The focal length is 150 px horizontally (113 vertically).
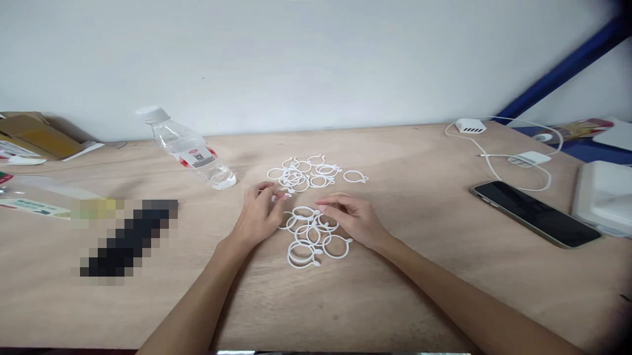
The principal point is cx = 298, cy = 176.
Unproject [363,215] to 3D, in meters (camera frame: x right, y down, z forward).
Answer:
(0.095, 0.076, 0.223)

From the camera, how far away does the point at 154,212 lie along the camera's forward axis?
31.9 cm

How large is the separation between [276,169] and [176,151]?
0.683ft

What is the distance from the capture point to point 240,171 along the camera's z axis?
1.346 ft

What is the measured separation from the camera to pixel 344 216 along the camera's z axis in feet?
0.726

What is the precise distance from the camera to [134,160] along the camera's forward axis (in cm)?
47.9

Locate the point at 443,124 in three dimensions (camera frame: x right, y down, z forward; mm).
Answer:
(500, -237, 527)

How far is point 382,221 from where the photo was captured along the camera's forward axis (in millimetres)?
287

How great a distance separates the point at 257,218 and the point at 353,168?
0.892ft

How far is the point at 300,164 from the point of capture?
0.404m

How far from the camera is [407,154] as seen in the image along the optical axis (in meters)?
0.407

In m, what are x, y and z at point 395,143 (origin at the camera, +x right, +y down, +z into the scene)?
(0.280, -0.127, 0.445)

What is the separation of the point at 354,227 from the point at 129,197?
527 mm

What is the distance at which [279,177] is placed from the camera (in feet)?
1.219

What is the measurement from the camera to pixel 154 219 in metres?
0.317

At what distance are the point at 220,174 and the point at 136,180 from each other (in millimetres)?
272

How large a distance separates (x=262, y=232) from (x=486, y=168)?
0.532 metres
